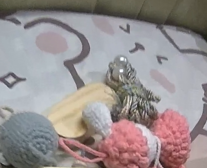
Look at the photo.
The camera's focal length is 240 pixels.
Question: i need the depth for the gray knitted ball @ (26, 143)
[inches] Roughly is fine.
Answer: 7 inches

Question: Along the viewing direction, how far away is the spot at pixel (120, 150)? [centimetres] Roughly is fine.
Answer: 21 centimetres

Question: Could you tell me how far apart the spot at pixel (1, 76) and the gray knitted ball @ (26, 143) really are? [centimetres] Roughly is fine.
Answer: 13 centimetres

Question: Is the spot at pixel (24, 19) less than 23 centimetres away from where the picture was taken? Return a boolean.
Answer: False

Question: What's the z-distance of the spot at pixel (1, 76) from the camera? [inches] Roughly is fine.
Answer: 11 inches

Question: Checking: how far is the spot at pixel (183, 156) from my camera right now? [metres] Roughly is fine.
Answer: 0.25 metres

